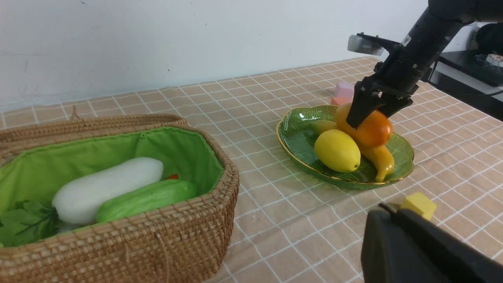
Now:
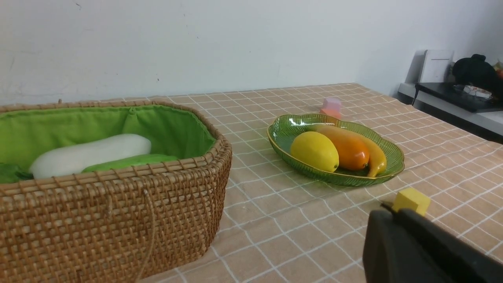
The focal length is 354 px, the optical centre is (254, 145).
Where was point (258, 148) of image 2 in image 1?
[268, 146]
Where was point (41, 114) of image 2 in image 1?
[58, 148]
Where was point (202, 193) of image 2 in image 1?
[212, 227]
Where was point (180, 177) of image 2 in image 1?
[190, 217]
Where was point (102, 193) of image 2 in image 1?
[119, 241]
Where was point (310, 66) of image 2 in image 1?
[324, 44]
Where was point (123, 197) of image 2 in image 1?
[138, 242]
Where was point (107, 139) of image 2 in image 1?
[121, 165]
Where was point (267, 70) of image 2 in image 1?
[279, 52]
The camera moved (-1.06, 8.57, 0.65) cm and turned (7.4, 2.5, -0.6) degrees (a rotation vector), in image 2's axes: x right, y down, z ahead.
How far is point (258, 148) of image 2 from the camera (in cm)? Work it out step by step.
In image 1: (268, 146)
Lens distortion: small
Corrected for the turn = (268, 146) rotated by (-7.4, -2.5, 0.6) degrees = (252, 192)
Parallax in y = 192 − 148 = 44 px
Pixels from centre = 192 − 145 = 47 px
Depth = (focal length × move down − pixels from centre × move ahead) / parallax = (354 × 8.57 − 47 × 0.65) / 44 = (3033.78 − 30.55) / 44 = 3003.23 / 44 = 68.3 cm
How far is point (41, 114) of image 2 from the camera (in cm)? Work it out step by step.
In image 1: (58, 148)
Lens distortion: small
Corrected for the turn = (58, 148) rotated by (-7.4, -2.5, 0.6) degrees = (35, 192)
Parallax in y = 192 − 114 = 78 px
Pixels from centre = 192 − 145 = 47 px
Depth = (focal length × move down − pixels from centre × move ahead) / parallax = (354 × 8.57 − 47 × 0.65) / 78 = (3033.78 − 30.55) / 78 = 3003.23 / 78 = 38.5 cm
